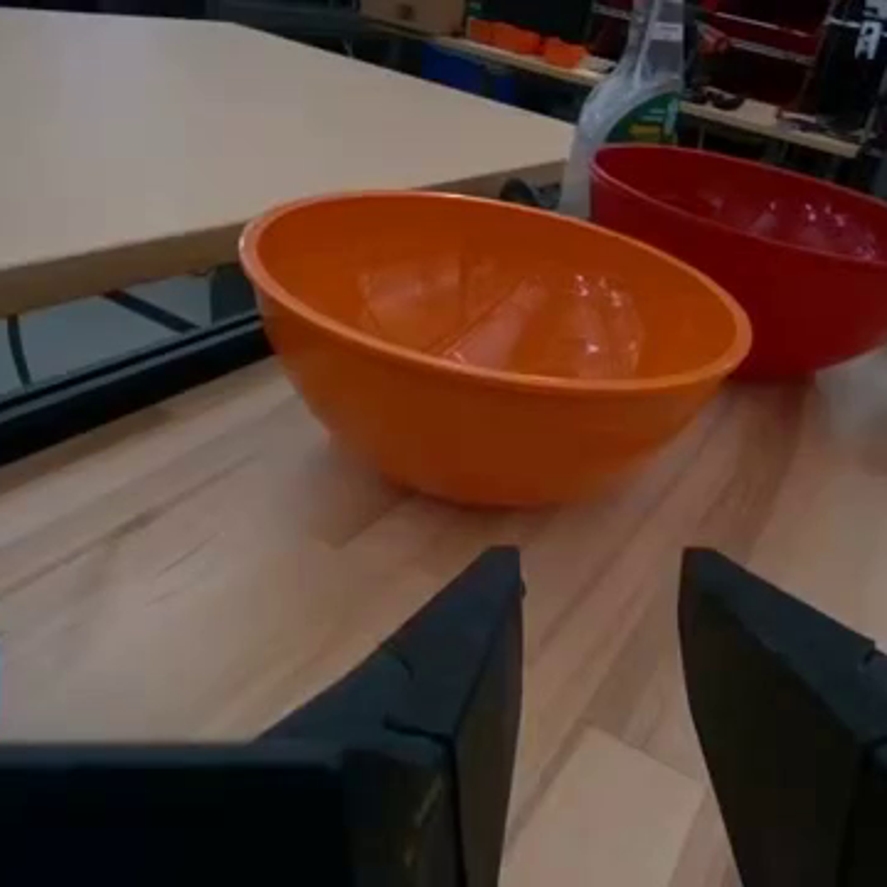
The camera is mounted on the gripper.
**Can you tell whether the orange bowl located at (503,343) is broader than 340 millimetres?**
Nope.

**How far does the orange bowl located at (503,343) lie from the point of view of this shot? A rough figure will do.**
~42 centimetres.

